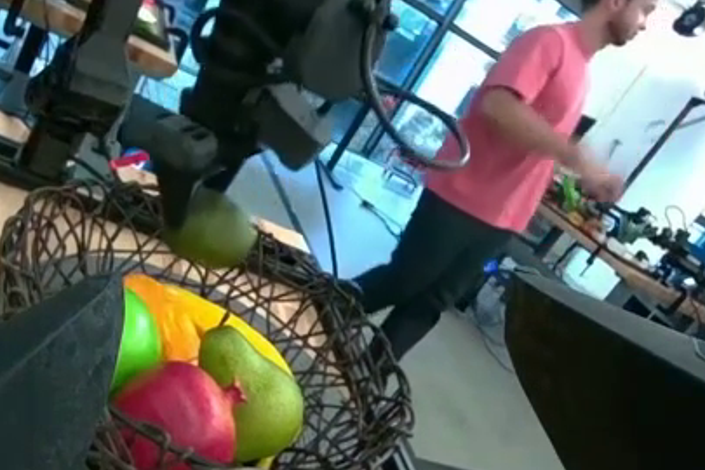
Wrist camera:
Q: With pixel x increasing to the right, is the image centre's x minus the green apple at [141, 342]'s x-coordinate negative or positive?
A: positive
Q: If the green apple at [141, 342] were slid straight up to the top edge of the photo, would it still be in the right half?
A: no
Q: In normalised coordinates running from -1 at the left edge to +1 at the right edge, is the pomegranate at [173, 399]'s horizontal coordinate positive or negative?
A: negative
